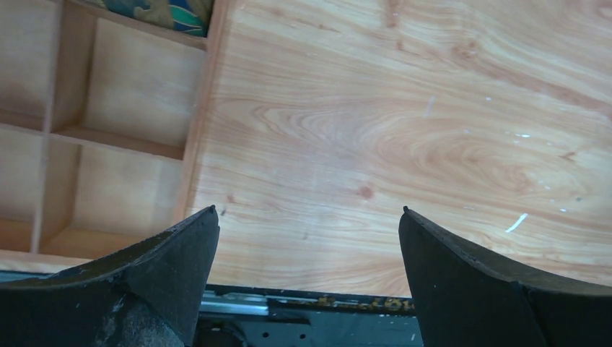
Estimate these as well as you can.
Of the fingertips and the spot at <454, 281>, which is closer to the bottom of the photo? The spot at <454, 281>
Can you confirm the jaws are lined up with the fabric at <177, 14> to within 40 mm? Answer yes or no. No
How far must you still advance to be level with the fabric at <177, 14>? Approx. 104 mm
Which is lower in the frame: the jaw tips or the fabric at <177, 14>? The jaw tips
